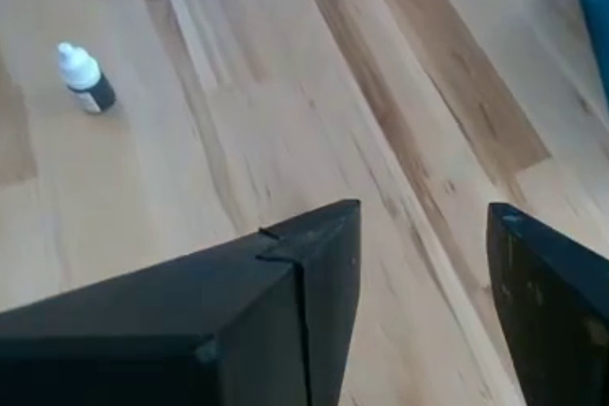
(1) tcp to the white cap @ 80,69 along the approach axis, how far
Spell it out.
Solution: Seventeen centimetres
(2) Is the white cap @ 80,69 sitting left or right of the fingertips?
Solution: Left
